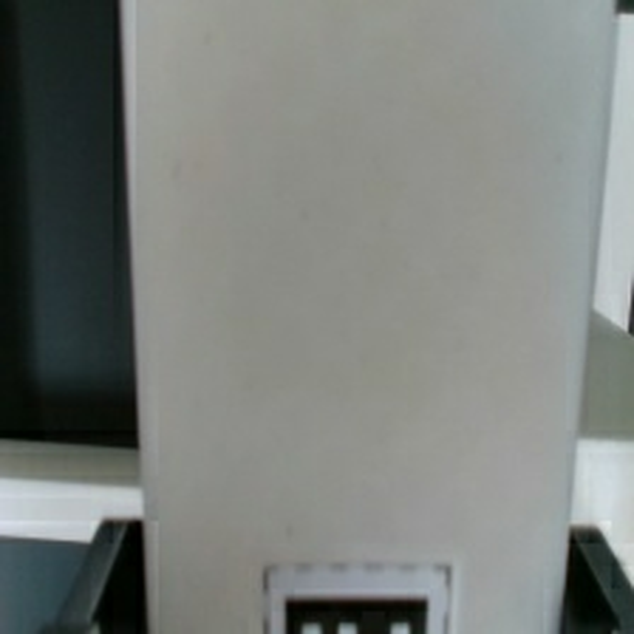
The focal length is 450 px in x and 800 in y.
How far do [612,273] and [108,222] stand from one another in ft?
0.904

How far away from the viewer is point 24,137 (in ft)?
0.818

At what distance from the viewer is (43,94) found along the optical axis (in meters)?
0.246

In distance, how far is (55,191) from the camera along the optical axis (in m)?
0.252

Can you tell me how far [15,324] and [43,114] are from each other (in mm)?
71

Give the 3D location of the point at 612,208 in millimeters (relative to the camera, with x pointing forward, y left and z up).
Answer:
(232, -151, 30)

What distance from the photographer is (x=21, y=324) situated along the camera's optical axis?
0.260 meters

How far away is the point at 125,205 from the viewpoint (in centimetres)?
25.4

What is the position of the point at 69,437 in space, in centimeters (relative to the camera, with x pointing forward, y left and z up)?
(26.8, 15.1, -4.2)

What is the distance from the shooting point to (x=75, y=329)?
0.261 metres

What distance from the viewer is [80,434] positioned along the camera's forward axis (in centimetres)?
26.9

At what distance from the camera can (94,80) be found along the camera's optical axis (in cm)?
24.5

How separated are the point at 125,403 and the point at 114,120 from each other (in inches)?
3.62

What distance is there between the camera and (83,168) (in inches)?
9.87

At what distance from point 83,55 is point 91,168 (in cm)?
3.4

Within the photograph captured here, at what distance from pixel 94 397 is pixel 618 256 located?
0.296 metres

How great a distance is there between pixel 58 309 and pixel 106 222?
42 mm

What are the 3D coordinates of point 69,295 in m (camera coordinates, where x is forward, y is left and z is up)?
(0.259, 0.145, 0.005)
